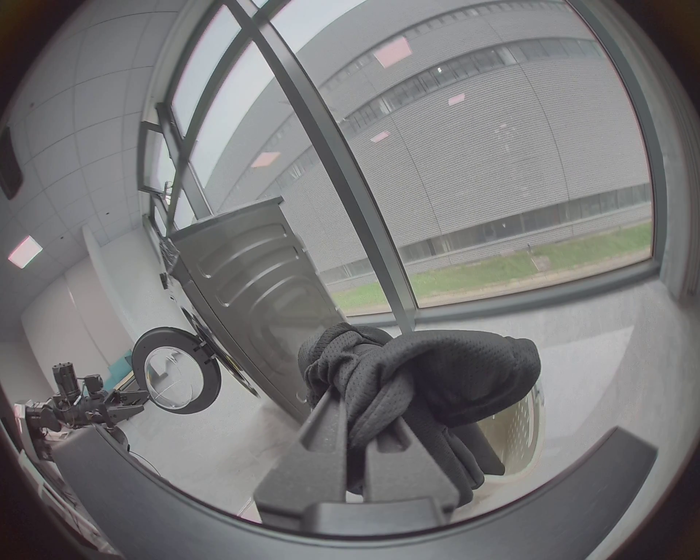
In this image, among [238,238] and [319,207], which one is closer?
[238,238]

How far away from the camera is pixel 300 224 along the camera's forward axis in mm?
1101

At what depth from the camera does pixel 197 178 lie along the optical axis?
1389mm

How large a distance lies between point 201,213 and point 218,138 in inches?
28.04

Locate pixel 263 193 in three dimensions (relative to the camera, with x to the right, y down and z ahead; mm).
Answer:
(-571, -565, 1109)

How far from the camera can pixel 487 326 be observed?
2.395 ft

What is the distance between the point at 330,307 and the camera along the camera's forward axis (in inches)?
26.89

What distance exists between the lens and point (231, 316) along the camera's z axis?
0.414 meters

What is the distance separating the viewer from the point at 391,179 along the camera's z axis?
76.5 centimetres

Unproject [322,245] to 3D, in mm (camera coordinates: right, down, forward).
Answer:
(-164, -205, 1109)

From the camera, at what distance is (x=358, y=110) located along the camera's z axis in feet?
2.127

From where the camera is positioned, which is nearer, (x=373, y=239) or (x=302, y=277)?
(x=302, y=277)

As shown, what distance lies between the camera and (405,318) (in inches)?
35.81

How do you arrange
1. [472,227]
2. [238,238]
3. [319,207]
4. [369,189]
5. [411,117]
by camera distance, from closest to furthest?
[238,238] < [411,117] < [472,227] < [369,189] < [319,207]

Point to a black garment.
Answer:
(423, 371)

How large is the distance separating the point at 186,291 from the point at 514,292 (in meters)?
1.212

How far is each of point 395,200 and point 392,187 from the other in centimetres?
5.7

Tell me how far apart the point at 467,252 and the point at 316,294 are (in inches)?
26.84
